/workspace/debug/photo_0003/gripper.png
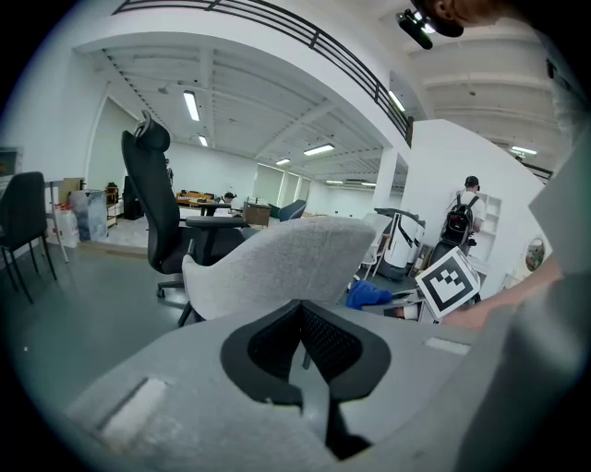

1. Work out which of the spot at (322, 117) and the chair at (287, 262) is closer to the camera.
the chair at (287, 262)
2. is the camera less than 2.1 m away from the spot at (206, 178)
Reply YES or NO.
NO
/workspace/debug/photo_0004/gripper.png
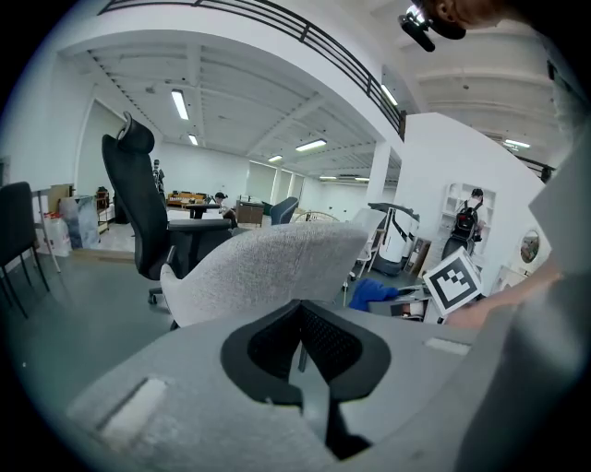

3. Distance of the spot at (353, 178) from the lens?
about 4.89 m
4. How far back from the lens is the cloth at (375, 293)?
about 0.22 m
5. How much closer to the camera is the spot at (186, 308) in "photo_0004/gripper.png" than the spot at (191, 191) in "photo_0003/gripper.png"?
4.50 m
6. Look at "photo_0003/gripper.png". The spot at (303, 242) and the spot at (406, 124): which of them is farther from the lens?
the spot at (406, 124)
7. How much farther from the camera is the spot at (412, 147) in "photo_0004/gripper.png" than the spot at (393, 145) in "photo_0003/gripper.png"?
0.34 m
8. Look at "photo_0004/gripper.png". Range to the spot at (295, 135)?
about 3.42 m
